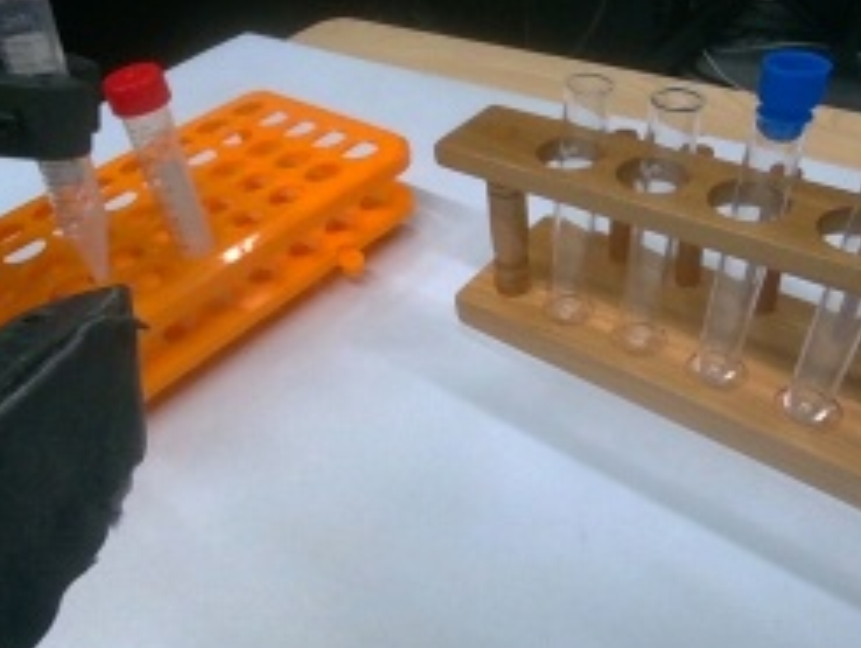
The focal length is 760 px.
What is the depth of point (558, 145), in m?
0.260
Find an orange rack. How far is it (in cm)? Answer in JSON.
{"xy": [295, 169], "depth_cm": 34.4}
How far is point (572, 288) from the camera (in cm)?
28.1
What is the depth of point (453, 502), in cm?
25.1
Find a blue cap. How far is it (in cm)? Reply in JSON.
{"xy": [796, 71], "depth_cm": 19.0}
